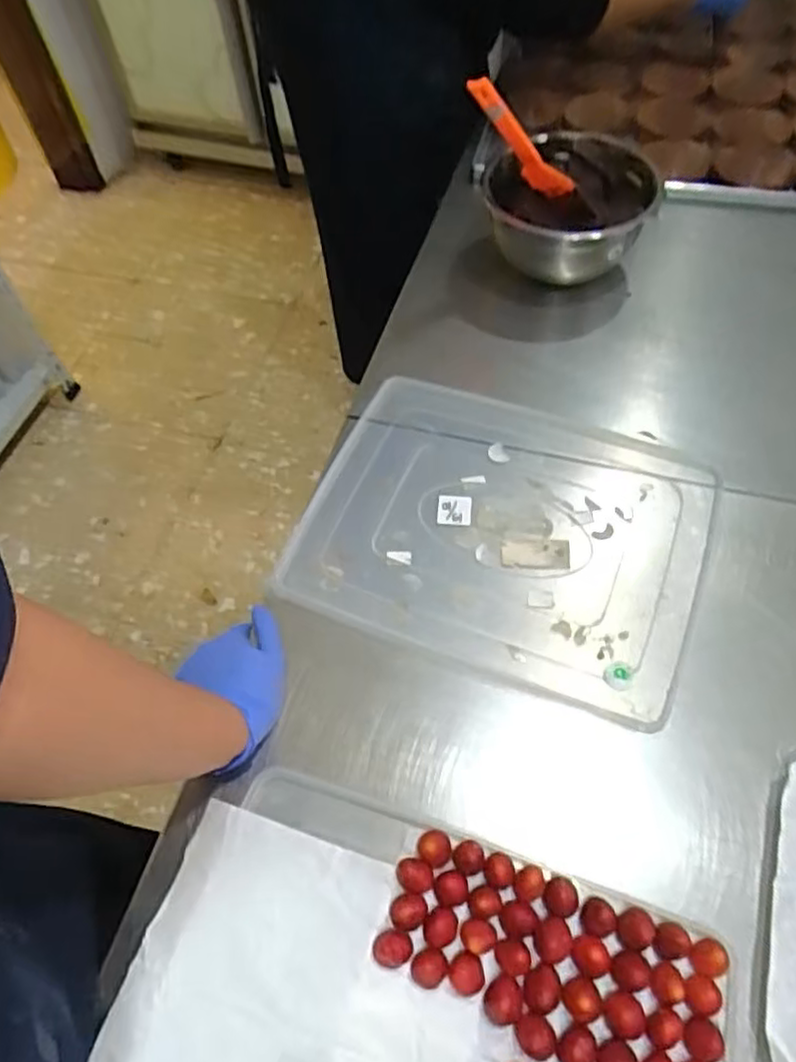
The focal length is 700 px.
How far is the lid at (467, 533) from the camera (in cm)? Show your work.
Opposite edges: (323, 476), (693, 609)
Actual size ≈ 36.4 cm
Apparent size = √((693 − 323)² + (609 − 476)²) = 393 px
Depth = focal length × actual size / apparent size = 700 × 36.4 / 393 = 64.8 cm
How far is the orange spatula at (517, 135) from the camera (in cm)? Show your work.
Opposite edges: (467, 81), (563, 196)
Actual size ≈ 15.4 cm
Apparent size = √((563 − 467)² + (196 − 81)²) = 150 px
Depth = focal length × actual size / apparent size = 700 × 15.4 / 150 = 71.9 cm
